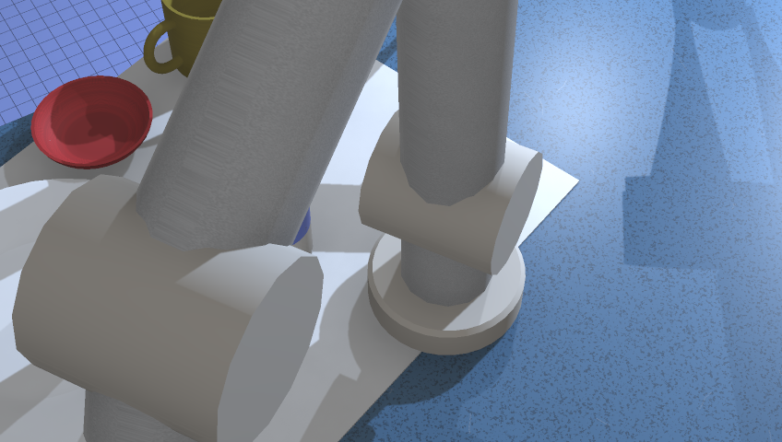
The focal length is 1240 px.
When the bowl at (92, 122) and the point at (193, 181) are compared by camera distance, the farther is the bowl at (92, 122).
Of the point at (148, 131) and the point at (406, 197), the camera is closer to the point at (406, 197).
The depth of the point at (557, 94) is 1175 mm.
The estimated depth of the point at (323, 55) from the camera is 546 mm.
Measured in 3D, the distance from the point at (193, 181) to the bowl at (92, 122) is 636 mm.
